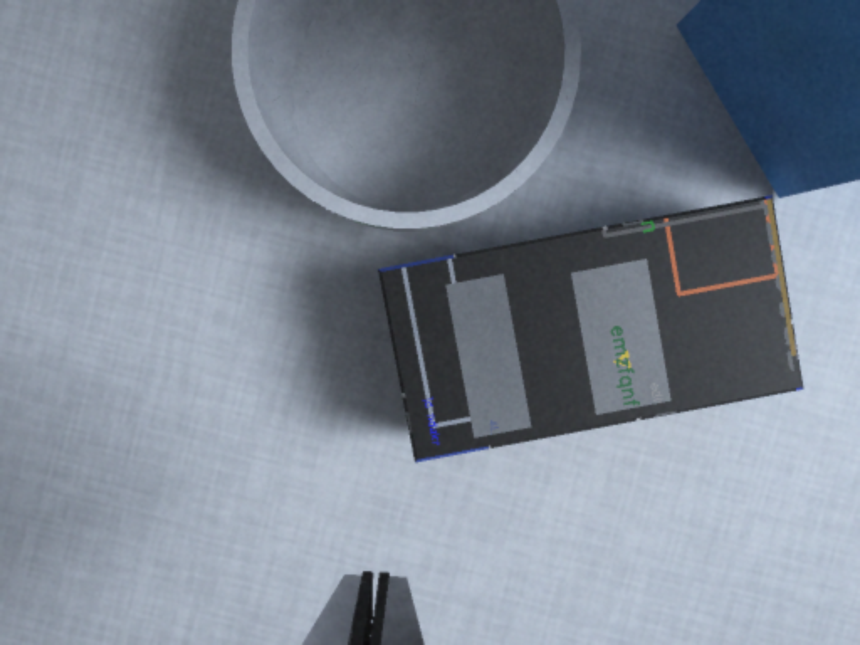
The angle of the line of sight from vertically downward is 3°.
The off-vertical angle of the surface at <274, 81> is 9°.
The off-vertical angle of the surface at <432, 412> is 90°.
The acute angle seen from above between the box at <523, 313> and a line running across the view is 11°.
